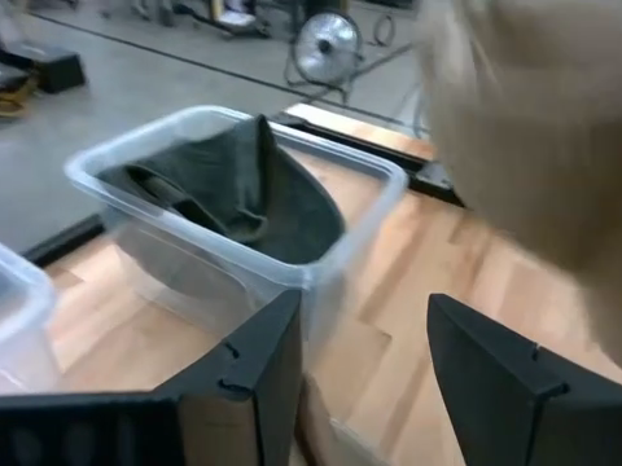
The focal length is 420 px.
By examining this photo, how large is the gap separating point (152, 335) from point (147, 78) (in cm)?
324.5

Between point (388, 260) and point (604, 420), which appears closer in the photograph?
point (604, 420)

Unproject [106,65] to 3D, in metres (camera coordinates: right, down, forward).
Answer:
(-1.581, -1.303, 3.332)

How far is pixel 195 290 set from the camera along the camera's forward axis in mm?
379

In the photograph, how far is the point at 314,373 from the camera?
37.9cm

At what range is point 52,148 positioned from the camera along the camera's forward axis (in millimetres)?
2307

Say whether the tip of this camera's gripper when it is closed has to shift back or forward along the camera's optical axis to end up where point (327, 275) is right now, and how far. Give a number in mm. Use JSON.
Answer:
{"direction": "forward", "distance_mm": 170}

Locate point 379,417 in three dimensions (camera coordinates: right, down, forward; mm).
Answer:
(57, 155, 347)

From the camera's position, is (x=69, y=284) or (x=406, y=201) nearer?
(x=69, y=284)

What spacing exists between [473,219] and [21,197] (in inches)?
81.10

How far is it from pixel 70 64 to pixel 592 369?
10.972 ft

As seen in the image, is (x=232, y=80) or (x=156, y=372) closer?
(x=156, y=372)

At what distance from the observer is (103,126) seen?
2552mm

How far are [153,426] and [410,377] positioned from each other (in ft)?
1.237

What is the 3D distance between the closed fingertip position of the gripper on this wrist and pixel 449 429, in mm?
291

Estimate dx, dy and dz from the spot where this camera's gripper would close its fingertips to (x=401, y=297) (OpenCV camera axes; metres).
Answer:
(0.085, 0.051, 0.353)

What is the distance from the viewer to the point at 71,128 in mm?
2491

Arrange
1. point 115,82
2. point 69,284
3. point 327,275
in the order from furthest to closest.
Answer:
point 115,82 > point 69,284 > point 327,275

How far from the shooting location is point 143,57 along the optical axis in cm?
355.3

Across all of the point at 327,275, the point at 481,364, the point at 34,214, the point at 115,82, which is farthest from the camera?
the point at 115,82

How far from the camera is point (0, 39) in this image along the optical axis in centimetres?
284.2

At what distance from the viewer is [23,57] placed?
2751 mm

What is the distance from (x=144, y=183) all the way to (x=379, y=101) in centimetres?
300.8

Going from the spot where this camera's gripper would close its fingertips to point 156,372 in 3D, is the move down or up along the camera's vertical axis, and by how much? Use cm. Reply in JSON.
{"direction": "down", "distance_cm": 10.2}

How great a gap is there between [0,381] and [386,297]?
0.341m

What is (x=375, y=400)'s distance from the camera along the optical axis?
1.178 feet

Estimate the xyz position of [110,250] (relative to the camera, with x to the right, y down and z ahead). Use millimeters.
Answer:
(-230, 20, 494)
